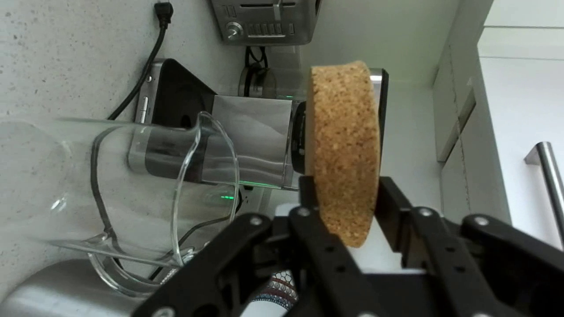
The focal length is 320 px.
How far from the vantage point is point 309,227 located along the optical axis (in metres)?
0.112

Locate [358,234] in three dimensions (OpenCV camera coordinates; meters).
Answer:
(0.037, 0.037, 0.162)

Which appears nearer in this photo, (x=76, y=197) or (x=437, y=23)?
(x=76, y=197)

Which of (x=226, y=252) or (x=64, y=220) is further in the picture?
(x=64, y=220)

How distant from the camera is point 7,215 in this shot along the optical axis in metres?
0.299

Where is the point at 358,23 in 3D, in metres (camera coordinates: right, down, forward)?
(0.203, -0.373, 0.885)

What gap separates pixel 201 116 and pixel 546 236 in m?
0.420

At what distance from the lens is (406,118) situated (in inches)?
37.31

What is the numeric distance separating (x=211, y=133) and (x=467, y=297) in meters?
0.221

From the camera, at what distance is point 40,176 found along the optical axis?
0.327 metres

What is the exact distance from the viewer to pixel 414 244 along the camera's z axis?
0.361 ft

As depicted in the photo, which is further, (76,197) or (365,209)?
(76,197)

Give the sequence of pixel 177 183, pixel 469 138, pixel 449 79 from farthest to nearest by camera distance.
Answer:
pixel 449 79
pixel 469 138
pixel 177 183

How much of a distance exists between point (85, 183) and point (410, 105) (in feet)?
2.864

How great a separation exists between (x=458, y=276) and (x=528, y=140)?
474 millimetres

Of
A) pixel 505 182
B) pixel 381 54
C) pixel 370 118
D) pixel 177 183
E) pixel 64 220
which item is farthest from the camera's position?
pixel 381 54

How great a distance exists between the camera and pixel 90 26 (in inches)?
14.41

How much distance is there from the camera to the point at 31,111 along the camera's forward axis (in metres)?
0.312

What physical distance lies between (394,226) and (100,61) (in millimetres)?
392

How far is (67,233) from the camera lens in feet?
1.189

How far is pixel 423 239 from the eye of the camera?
0.100 meters

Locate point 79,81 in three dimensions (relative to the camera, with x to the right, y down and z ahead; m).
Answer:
(-0.229, -0.088, 0.361)

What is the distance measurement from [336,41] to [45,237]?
2.780 ft
